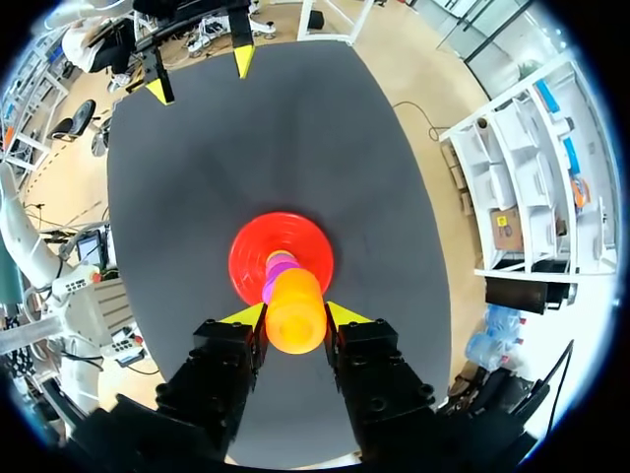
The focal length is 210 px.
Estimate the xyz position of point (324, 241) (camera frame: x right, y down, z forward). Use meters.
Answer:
(0.035, 0.019, 0.338)

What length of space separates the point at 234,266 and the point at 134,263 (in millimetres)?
226

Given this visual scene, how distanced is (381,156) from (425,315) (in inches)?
14.15

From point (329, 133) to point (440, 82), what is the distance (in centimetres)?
208.7

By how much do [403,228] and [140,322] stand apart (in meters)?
0.58

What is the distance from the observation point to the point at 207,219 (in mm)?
335

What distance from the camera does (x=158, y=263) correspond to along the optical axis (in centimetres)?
31.8

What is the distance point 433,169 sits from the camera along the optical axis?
4.025 ft

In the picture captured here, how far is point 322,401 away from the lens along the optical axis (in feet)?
1.10

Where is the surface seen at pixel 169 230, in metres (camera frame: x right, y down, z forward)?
(-0.242, 0.000, 0.324)

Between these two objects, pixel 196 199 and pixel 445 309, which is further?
pixel 445 309

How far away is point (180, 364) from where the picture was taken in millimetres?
306

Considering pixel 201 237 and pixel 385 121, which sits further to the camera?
pixel 385 121

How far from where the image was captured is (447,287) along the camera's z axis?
388 mm

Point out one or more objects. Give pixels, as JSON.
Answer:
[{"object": "orange cylinder", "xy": [296, 309]}]

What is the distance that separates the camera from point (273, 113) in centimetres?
36.2

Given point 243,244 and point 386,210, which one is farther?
point 386,210

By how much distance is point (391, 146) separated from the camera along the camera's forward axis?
38.9 cm
